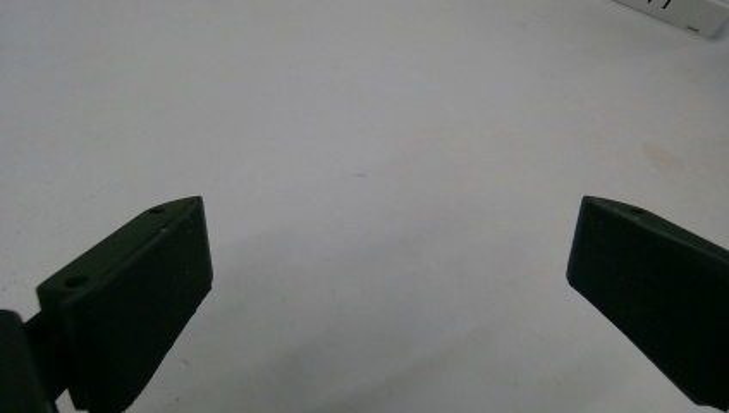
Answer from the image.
The image puts the surface at column 4, row 147 at a depth of 0.161 metres.
The depth of the surface at column 109, row 124 is 0.175 metres.
Seen from the camera, the surface at column 234, row 393 lies at a depth of 0.116 metres.
